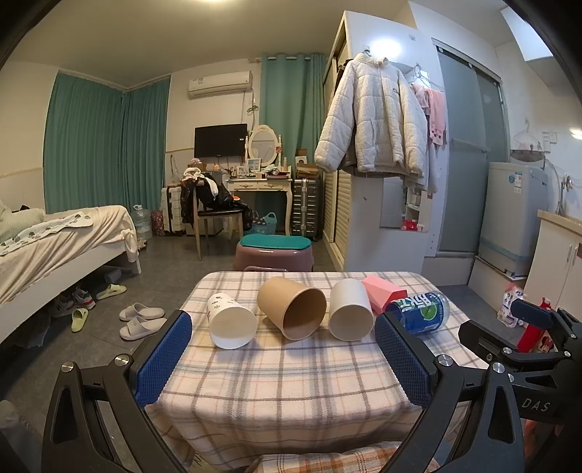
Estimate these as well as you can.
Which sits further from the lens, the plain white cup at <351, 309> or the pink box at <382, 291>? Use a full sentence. Comparing the pink box at <382, 291> with the plain white cup at <351, 309>, the object at greater depth is the pink box.
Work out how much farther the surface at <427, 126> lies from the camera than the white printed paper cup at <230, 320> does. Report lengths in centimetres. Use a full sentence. Subtracting the depth of the white printed paper cup at <230, 320> from that of the surface at <427, 126> gives 71.5 centimeters.
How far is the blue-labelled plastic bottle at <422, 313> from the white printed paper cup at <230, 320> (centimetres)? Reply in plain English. Straight-line distance, the blue-labelled plastic bottle at <422, 313> to the white printed paper cup at <230, 320>: 29.3 centimeters.
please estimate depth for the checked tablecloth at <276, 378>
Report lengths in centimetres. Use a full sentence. The checked tablecloth at <276, 378> sits 25.7 centimeters from the camera.
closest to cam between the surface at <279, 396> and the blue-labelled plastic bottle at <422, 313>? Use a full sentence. Of the two, the surface at <279, 396> and the blue-labelled plastic bottle at <422, 313>, the one nearest the camera is the surface at <279, 396>.
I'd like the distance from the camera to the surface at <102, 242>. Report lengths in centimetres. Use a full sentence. The z-distance from the camera to the surface at <102, 242> is 116.5 centimeters.
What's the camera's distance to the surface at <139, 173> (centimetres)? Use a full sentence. The scene depth at the surface at <139, 173> is 289.1 centimeters.
